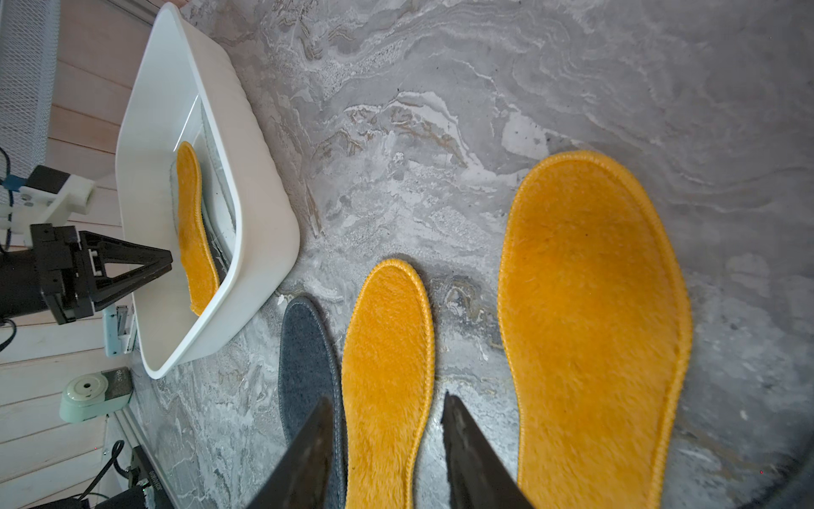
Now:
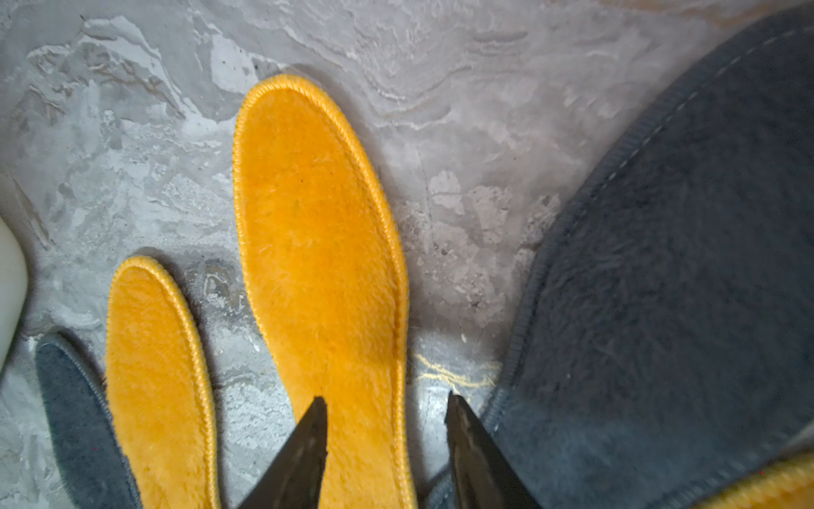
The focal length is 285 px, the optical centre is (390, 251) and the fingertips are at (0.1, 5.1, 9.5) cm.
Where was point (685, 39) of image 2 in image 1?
out of view
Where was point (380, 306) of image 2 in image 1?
[658, 358]
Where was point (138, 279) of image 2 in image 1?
[397, 276]
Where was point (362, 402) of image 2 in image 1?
[617, 438]
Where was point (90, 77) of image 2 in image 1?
[391, 129]
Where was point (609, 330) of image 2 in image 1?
out of view
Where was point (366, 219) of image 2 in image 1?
[656, 280]
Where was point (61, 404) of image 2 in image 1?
[296, 350]
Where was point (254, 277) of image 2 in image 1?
[511, 300]
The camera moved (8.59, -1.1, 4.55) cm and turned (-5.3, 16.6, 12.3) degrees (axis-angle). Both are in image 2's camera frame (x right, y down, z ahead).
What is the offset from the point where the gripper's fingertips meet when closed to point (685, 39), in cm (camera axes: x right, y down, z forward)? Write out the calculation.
Match in image 1: out of view, so can't triangulate
Estimated depth ≈ 8.4 cm
Right of the camera ≈ 8.7 cm
Down from the camera ≈ -5.9 cm
Offset = (right, down, depth) − fingertips = (8.7, -5.9, 8.4) − (0.1, 5.1, 9.5) = (8.6, -11.0, -1.1) cm
If I closed now, would that point be between the fingertips? no
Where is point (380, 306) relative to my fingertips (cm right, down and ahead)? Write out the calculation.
Match in image 1: (658, 358)
Lens distortion: small
With the camera's turn undone = (658, 358) rotated by (5.3, -16.6, -12.3) degrees = (540, 273)
Disparity in x = 540 − 380 = 160 px
Pixels from centre = 540 − 390 = 150 px
Depth = (focal length × move right − pixels from centre × move ahead) / disparity = (285 × 8.59 − 150 × 4.55) / 160 = (2448.15 − 682.5) / 160 = 1765.65 / 160 = 11.0 cm
Right of the camera = (x − centre x) × depth / focal length = (380 − 390) × 11.0 / 285 = -0.4 cm
Down from the camera = (y − centre y) × depth / focal length = (306 − 251) × 11.0 / 285 = 2.1 cm
Offset = (right, down, depth) − fingertips = (-0.4, 2.1, 11.0) − (0.1, 5.1, 9.5) = (-0.5, -3.0, 1.5) cm
If I closed now, would that point be between the fingertips? no
